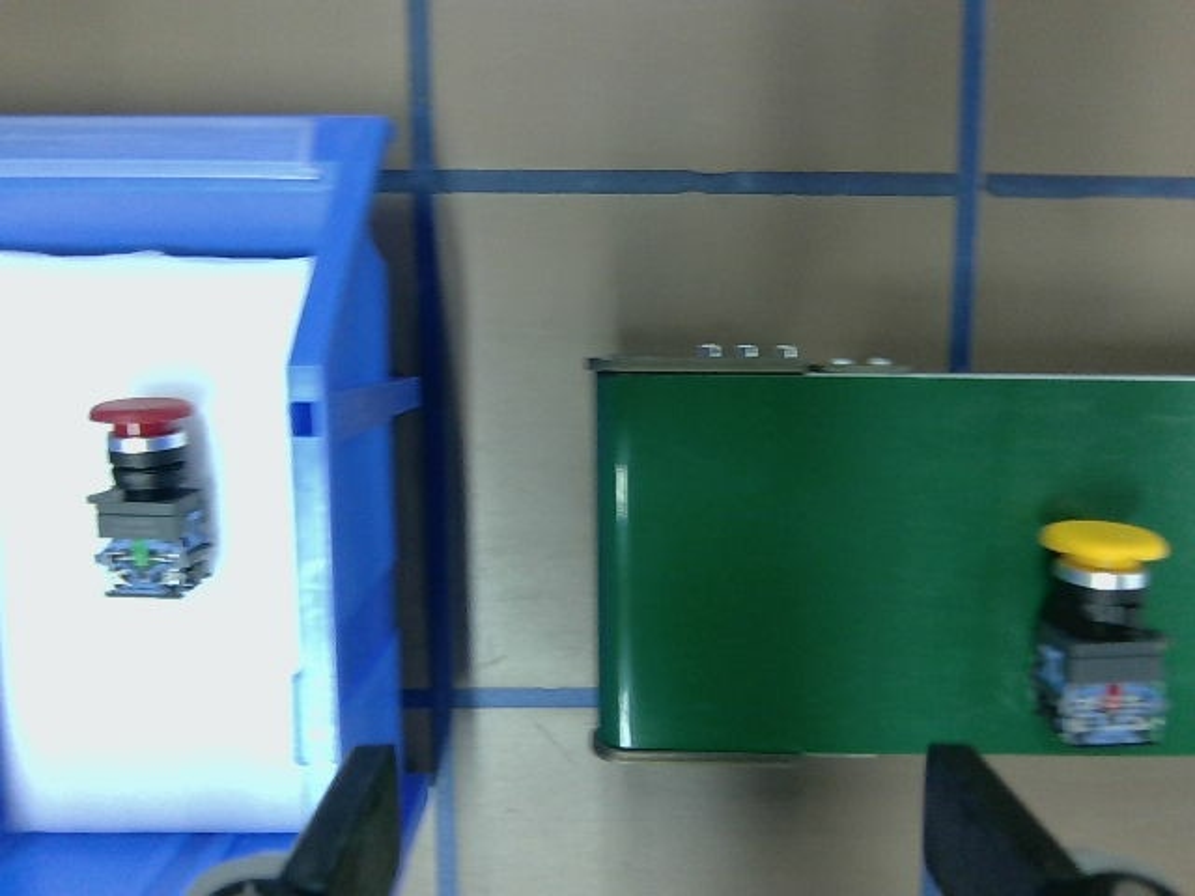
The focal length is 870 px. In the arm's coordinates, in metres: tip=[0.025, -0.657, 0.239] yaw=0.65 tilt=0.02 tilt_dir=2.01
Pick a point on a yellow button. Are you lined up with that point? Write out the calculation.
Yellow button: at (1102, 546)
Where the gripper would land: (635, 557)
Error right in the image ~ 0.171 m
Error up in the image ~ 0.004 m
Image right, in the arm's axes = (cos(yaw), sin(yaw)) = (cos(0.65), sin(0.65)) = (0.796, 0.605)
Image up, in the arm's axes = (-sin(yaw), cos(yaw)) = (-0.605, 0.796)
Move = error right * image right + error up * image up = 0.171 * (0.796, 0.605) + 0.004 * (-0.605, 0.796) = (0.134, 0.107) m
Goal = tip + move = (0.025, -0.657) + (0.134, 0.107) = (0.159, -0.550) m
Distance to move = sqrt(0.134**2 + 0.107**2) = 0.171 m
Lined up (within 0.02 m)? 0.171 >= 0.02, so no
